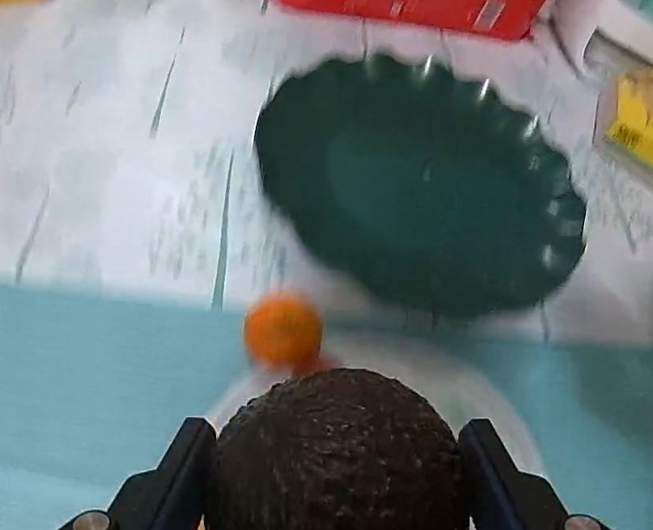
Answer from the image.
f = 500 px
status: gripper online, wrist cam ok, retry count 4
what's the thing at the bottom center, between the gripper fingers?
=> a dark avocado
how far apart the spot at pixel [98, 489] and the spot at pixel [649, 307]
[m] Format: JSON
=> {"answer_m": 0.396}
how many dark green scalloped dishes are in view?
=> just one
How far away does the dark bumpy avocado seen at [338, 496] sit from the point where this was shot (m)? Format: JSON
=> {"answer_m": 0.078}
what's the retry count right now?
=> 4
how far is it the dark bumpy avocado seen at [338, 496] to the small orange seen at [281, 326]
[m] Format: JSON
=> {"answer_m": 0.162}
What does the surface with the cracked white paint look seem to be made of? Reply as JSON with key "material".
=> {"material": "wood or wood-look print"}
